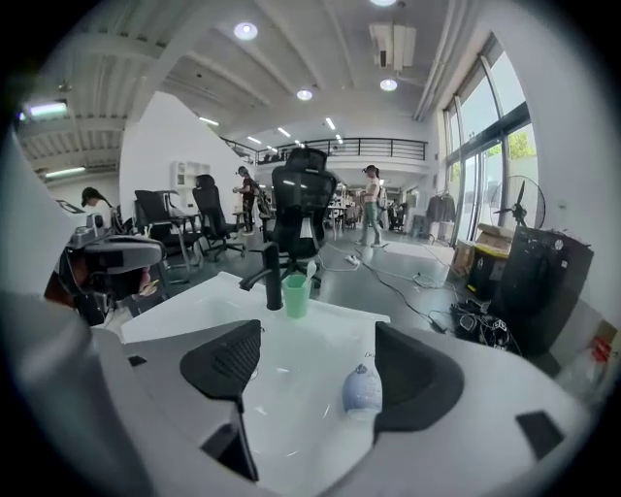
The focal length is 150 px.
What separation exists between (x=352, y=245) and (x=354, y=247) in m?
0.139

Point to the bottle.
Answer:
[363,388]

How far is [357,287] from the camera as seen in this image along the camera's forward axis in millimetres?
1461

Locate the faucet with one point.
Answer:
[267, 278]

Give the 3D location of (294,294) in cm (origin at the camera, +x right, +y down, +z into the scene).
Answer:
(-4.3, 9.9, 33.0)

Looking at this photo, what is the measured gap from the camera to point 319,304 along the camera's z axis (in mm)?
406

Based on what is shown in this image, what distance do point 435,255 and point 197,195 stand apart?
14.452ft

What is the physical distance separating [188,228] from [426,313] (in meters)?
3.233

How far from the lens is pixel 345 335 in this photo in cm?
31.0

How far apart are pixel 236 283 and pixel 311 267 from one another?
1.183 feet

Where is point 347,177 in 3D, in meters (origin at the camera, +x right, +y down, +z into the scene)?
(1.439, -3.082, 5.614)

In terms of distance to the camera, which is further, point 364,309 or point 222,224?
point 222,224

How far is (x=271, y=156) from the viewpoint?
5419mm

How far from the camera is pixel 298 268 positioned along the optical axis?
1496mm

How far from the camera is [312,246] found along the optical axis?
4.130 ft

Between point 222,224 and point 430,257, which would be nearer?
point 222,224

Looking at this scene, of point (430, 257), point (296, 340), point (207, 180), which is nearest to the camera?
point (296, 340)

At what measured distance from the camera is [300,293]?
330 mm

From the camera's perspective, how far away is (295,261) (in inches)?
60.26
